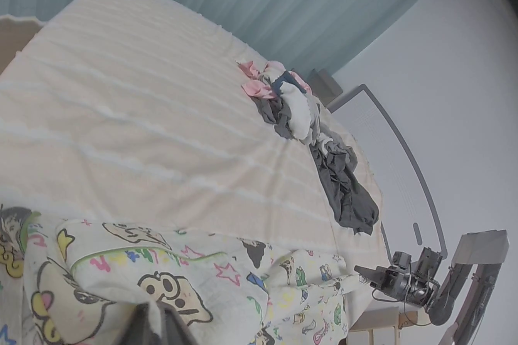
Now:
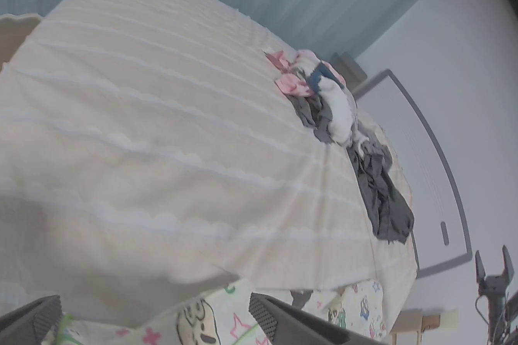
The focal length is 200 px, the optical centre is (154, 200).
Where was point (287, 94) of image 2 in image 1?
[251, 96]
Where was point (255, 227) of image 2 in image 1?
[205, 180]
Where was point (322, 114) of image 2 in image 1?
[282, 112]
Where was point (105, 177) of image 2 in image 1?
[91, 130]
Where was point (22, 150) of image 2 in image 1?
[32, 107]
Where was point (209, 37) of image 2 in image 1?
[186, 46]
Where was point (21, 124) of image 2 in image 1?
[32, 91]
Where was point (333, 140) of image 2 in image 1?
[294, 137]
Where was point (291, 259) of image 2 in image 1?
[239, 210]
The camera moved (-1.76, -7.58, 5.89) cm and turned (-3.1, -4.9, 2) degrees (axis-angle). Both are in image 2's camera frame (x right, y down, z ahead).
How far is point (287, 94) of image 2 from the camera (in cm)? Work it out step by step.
Match in image 1: (251, 96)
Lens distortion: too large to triangulate
Estimated depth: about 40.4 cm
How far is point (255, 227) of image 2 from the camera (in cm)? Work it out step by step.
Match in image 1: (205, 180)
Lens distortion: too large to triangulate
Estimated depth: about 20.5 cm
